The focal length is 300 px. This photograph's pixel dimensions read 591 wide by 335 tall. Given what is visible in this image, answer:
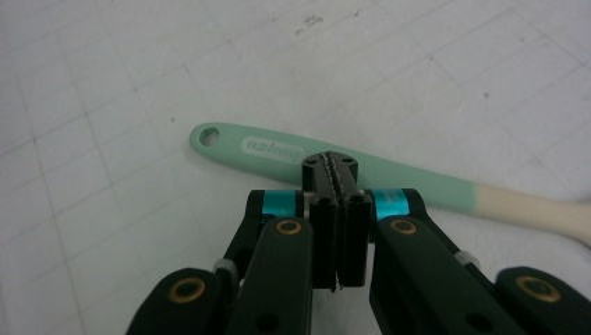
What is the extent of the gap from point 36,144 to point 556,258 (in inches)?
8.03

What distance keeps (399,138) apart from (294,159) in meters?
0.045

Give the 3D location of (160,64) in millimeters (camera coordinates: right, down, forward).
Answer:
(-63, -48, 142)

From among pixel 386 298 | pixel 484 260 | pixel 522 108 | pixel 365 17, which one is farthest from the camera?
pixel 365 17

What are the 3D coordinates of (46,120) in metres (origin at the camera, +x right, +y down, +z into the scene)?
(-0.111, -0.021, 0.134)

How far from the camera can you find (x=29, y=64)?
5.78 inches

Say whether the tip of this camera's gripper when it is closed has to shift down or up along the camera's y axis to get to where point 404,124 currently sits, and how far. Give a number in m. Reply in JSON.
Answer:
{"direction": "up", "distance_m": 0.024}

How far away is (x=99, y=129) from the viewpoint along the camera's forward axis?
0.131 metres

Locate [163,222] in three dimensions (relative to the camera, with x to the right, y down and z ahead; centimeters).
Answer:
(-4.9, 2.1, 11.3)

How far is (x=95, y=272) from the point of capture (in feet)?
0.352

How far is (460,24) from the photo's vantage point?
0.140m

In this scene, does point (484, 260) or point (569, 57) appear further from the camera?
point (569, 57)

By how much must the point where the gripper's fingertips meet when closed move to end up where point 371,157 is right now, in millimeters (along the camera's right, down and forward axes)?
(20, -10, 3)

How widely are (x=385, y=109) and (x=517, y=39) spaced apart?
71mm

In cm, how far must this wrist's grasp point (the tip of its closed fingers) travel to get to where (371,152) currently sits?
2.5

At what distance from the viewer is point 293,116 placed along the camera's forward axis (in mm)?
127

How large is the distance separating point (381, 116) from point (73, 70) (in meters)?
0.145

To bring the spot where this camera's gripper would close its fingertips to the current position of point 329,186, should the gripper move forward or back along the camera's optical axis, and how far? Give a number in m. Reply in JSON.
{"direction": "back", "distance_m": 0.032}

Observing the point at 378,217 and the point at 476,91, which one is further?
the point at 476,91

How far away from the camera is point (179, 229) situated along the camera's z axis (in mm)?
112

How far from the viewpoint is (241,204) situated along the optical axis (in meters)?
0.114

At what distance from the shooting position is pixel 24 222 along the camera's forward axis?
0.116 metres

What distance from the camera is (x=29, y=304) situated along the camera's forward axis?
0.105 meters

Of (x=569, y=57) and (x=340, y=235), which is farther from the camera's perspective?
(x=569, y=57)

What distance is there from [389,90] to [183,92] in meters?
0.091

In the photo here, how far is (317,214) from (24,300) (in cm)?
11.1

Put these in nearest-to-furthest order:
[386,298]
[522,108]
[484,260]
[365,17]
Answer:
[386,298], [484,260], [522,108], [365,17]
